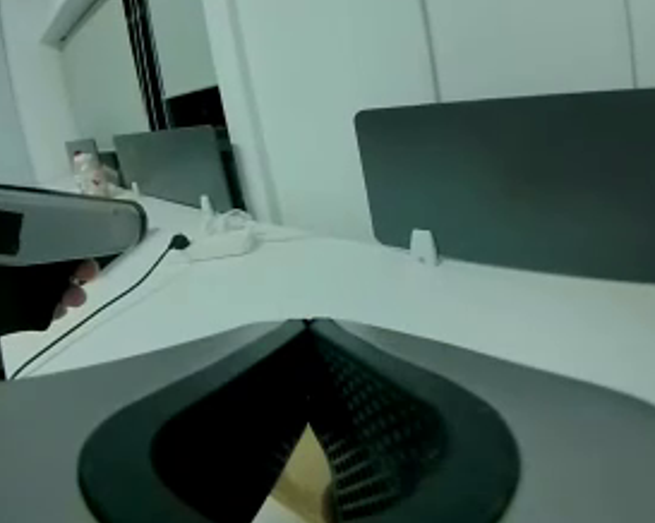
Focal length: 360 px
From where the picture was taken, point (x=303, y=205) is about 86.6 cm away.
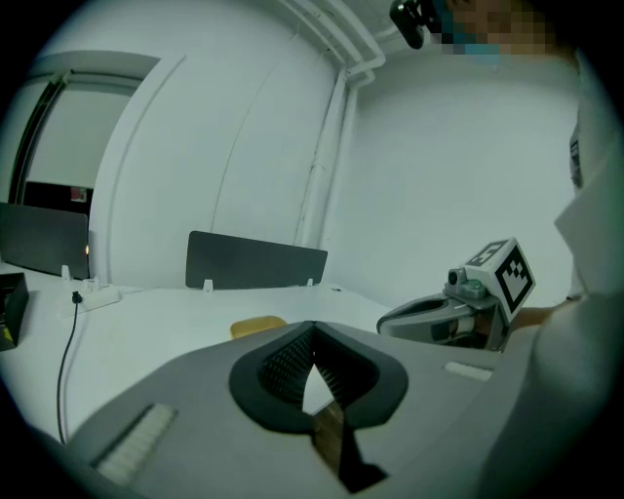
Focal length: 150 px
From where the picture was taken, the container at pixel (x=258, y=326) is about 41.3 cm away.
